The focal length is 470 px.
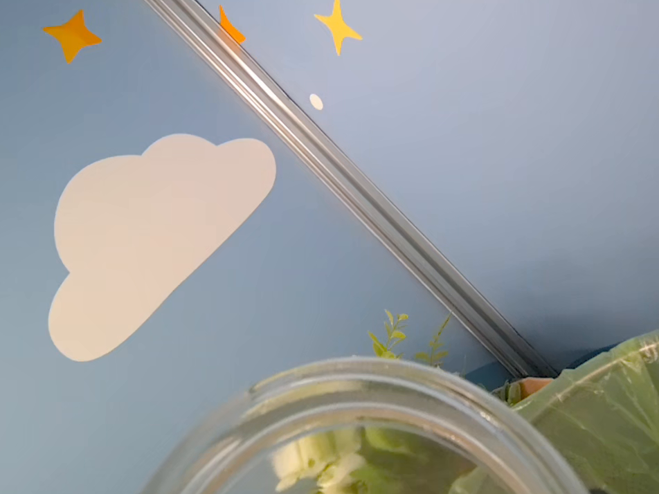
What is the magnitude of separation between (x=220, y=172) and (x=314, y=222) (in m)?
0.128

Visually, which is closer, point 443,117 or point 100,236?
point 443,117

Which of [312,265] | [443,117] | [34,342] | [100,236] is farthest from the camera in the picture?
[312,265]

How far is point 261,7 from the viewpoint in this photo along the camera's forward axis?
51.1cm

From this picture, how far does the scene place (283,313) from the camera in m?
0.561

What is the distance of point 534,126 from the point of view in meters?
0.385

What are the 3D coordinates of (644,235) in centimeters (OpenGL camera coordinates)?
(26.6, 0.9, -38.1)

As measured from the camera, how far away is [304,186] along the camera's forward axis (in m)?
0.605

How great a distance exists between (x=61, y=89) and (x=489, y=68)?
18.17 inches

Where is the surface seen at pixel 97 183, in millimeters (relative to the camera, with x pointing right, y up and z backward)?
(-256, 65, -532)

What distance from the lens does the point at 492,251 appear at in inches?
20.78

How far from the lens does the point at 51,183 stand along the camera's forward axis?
0.518 meters

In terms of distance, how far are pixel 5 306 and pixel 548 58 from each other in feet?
1.764

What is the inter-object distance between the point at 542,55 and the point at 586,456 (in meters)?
0.258

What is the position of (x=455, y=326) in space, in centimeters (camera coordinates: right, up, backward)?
(17.3, -10.0, -62.2)

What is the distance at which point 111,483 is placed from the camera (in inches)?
18.62

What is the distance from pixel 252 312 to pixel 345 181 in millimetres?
193

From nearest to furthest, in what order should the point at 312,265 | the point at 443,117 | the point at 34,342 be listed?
the point at 443,117, the point at 34,342, the point at 312,265

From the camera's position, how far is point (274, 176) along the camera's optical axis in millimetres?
596

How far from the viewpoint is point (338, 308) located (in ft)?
1.911

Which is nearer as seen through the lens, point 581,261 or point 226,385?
point 581,261

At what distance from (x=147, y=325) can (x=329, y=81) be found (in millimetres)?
318

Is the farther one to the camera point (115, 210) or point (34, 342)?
point (115, 210)
